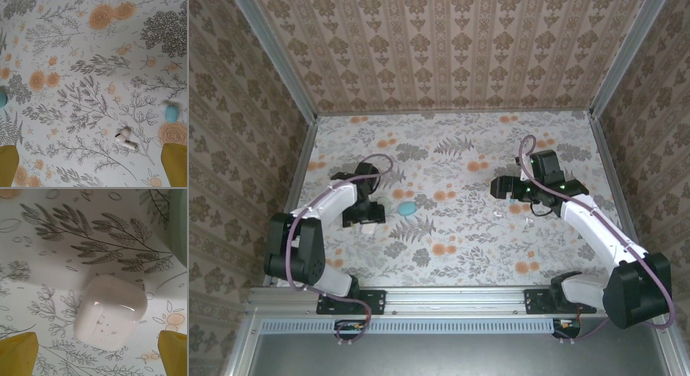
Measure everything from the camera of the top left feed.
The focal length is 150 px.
Along the gripper's pointing direction, would the earbuds seen at (125, 138) lie beyond a 7 in advance? no
Is the earbuds seen at (125, 138) right of the gripper or left of it? Looks like right.
